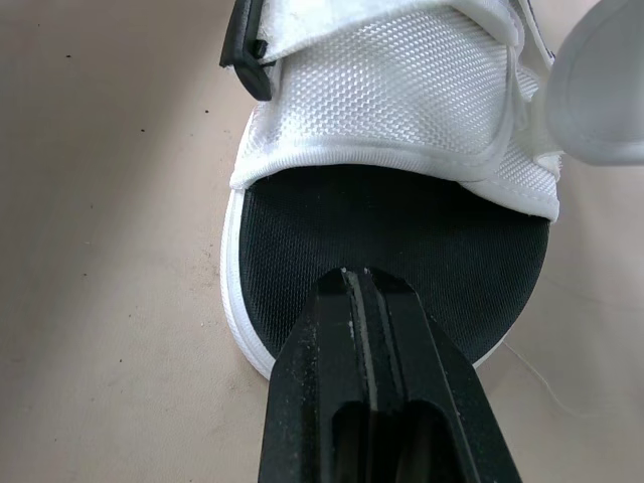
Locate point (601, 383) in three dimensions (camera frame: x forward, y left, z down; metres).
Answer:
(0.125, -0.089, 0.045)

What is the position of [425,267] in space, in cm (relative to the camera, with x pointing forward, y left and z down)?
(11.0, -2.8, 0.7)

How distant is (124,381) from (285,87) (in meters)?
0.077

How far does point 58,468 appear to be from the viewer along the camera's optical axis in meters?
0.081

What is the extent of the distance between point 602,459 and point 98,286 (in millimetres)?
148

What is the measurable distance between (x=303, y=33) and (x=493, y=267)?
0.268ft

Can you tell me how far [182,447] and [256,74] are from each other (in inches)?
3.29

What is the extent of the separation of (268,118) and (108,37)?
0.086m

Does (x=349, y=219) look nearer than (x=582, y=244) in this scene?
Yes

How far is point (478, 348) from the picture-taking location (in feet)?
0.363

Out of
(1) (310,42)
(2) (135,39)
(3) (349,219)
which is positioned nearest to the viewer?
(1) (310,42)

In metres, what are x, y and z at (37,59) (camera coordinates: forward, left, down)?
(0.124, 0.091, -0.058)

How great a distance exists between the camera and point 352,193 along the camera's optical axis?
10.7 centimetres

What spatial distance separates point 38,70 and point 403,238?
0.406 feet

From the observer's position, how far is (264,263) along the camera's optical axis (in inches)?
3.82

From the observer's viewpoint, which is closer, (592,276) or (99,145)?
(99,145)

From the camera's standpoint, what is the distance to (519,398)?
4.50 inches

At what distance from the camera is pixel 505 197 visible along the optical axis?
112 mm

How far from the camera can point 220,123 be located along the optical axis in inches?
5.14

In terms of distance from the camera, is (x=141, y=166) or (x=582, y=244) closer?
(x=141, y=166)

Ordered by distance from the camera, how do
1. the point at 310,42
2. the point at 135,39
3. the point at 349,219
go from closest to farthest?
the point at 310,42, the point at 349,219, the point at 135,39

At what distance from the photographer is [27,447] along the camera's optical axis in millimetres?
81

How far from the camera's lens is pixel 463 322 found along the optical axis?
0.111m
